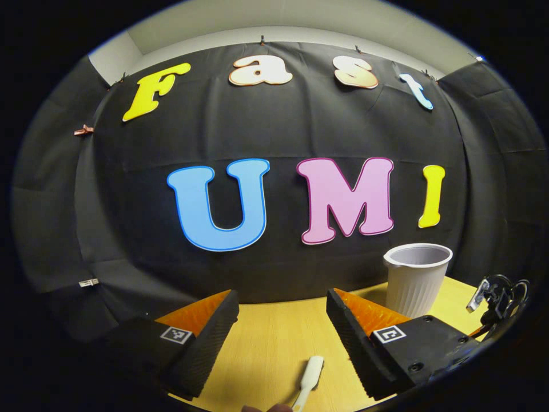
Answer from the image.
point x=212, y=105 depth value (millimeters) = 460
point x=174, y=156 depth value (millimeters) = 474
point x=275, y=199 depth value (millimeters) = 497
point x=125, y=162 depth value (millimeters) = 471
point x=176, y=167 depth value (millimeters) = 478
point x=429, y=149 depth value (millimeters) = 472
